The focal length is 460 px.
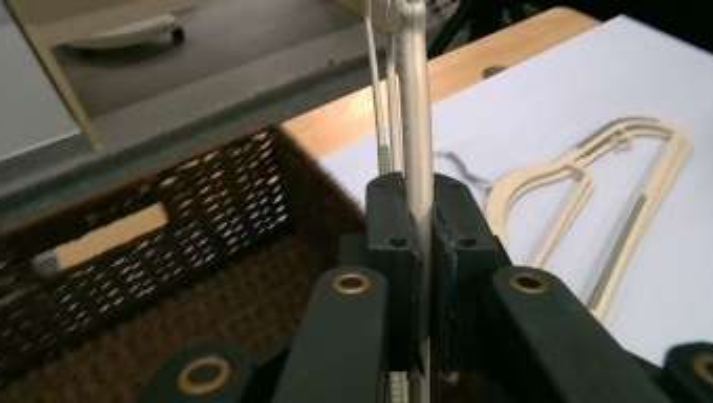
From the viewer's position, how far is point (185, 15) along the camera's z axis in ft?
6.436

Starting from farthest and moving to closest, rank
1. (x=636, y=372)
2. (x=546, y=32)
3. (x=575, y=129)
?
(x=546, y=32)
(x=575, y=129)
(x=636, y=372)

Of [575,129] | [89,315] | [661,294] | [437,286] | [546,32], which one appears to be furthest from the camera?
[546,32]

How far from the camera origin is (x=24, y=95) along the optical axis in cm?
119.4

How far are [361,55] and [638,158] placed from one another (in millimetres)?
1400

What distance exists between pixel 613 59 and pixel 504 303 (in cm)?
64.9

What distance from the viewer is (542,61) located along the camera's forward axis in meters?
0.592

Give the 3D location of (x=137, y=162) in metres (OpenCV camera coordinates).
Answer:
(-0.648, -0.116, 1.356)

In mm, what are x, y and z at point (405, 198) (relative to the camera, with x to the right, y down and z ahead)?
(11, -1, 98)

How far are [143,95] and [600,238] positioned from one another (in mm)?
1572

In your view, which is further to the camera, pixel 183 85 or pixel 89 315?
pixel 183 85

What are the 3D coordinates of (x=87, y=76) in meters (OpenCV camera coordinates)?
(-0.983, -0.456, 1.659)

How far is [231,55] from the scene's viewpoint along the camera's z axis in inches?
68.87

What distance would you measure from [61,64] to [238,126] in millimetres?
823

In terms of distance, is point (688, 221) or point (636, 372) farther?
point (688, 221)

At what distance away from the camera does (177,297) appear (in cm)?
36.1

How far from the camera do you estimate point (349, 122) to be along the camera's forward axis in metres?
0.540

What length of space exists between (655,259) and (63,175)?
1444mm

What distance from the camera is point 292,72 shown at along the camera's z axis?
166.9cm

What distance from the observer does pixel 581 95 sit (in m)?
0.541

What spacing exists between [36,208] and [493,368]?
59.76 inches

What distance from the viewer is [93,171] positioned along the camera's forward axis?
134.5 centimetres

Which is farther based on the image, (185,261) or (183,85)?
(183,85)
